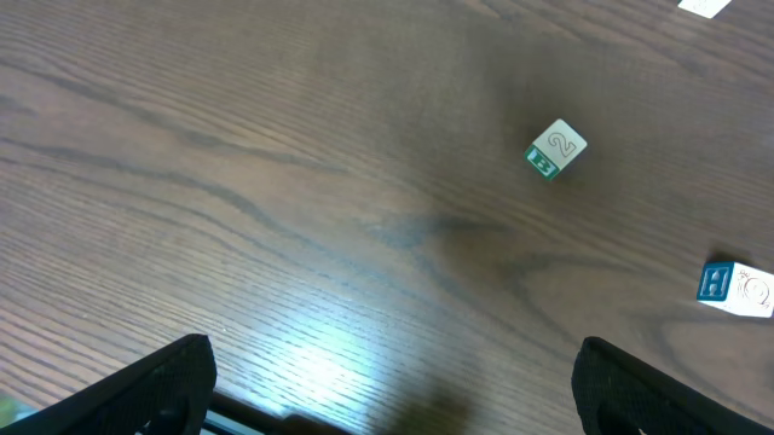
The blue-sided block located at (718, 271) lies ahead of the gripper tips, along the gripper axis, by 6.7 in.
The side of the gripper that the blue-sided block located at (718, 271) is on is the right.
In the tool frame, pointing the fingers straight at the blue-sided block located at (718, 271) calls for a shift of 9.6 in right and 3.5 in down.
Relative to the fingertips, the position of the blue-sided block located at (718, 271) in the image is higher.
